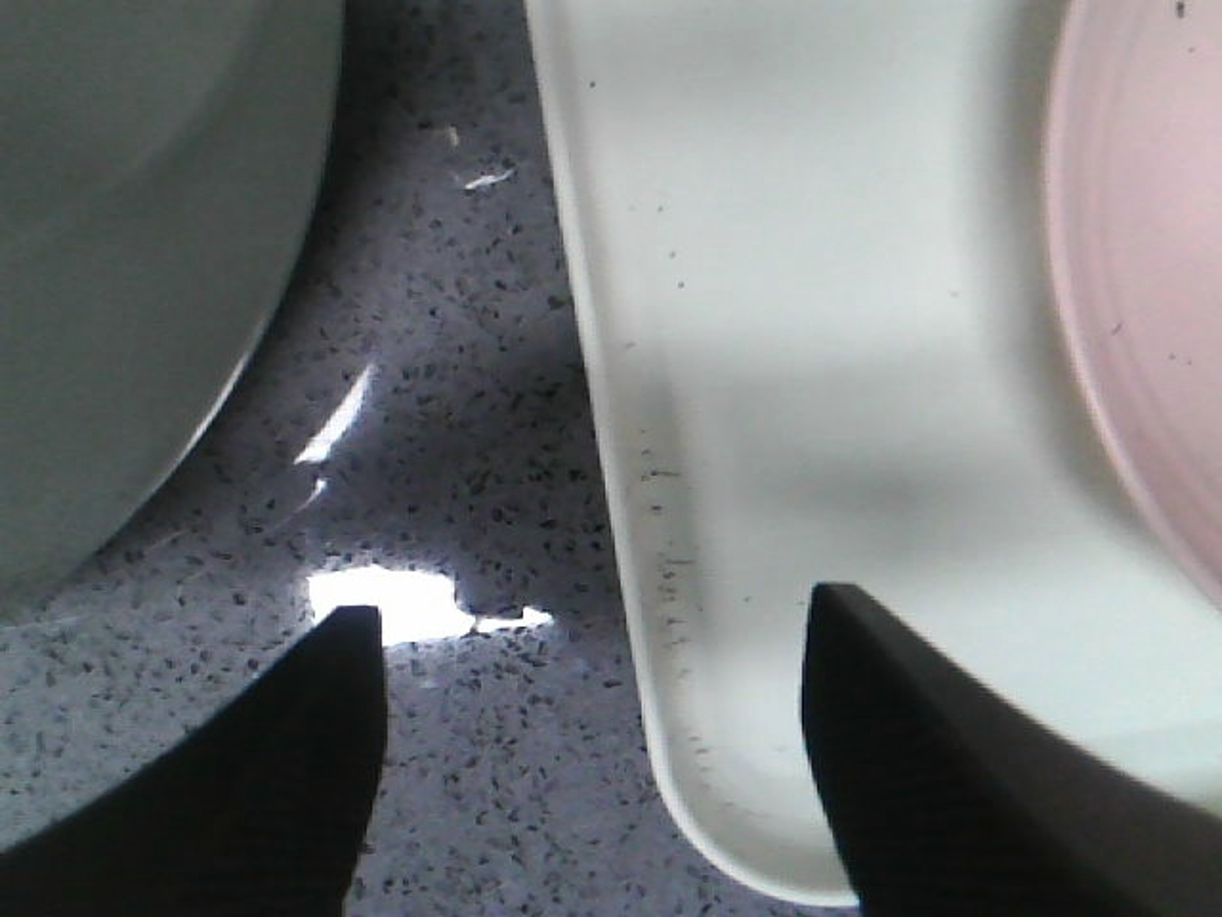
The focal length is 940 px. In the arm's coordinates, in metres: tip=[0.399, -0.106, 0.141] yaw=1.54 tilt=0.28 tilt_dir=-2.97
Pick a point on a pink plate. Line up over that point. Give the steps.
Pink plate: pixel (1135, 115)
Where the gripper would land: (598, 537)
Error right in the image: about 0.097 m
Error up in the image: about 0.080 m
Image right, in the arm's axes = (cos(yaw), sin(yaw)) = (cos(1.54), sin(1.54)) = (0.031, 1.000)
Image up, in the arm's axes = (-sin(yaw), cos(yaw)) = (-1.000, 0.031)
Move = error right * image right + error up * image up = 0.097 * (0.031, 1.000) + 0.080 * (-1.000, 0.031) = (-0.077, 0.099) m
Goal = tip + move = (0.399, -0.106) + (-0.077, 0.099) = (0.322, -0.007) m
Length of the move = sqrt((-0.077)^2 + 0.099^2) = 0.125 m
Already lined up (within 0.02 m)? 0.125 >= 0.02, so no
